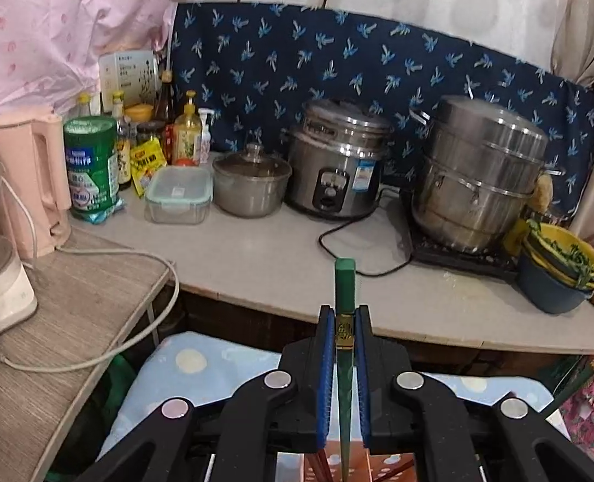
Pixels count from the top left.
> The point at (113, 160) and the point at (389, 245): which is further from the camera?
the point at (389, 245)
> Quick one: depth of the point at (113, 142)? Round it.
approximately 61 centimeters
> How far does the camera sit from the point at (519, 256)? Round it.
approximately 69 centimeters
> The point at (149, 162) — depth? Round it.
approximately 80 centimeters
